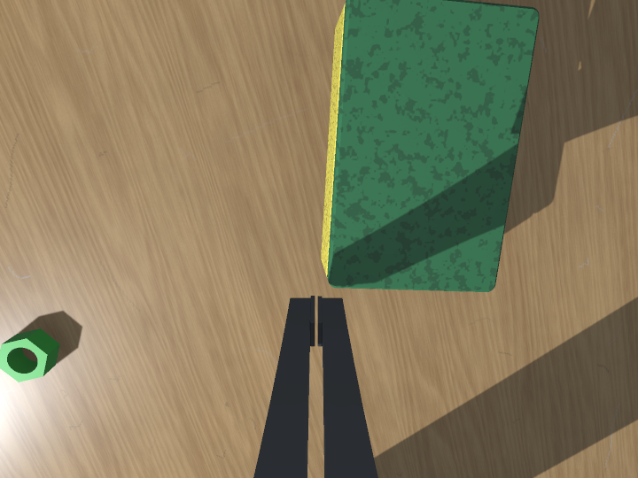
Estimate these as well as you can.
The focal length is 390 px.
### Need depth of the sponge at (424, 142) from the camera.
approximately 5.5 inches

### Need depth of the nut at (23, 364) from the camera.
approximately 7.0 inches

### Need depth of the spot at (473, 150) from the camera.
approximately 5.6 inches

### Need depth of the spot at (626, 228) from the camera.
approximately 7.6 inches

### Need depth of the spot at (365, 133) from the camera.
approximately 5.4 inches

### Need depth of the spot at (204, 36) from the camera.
approximately 6.3 inches

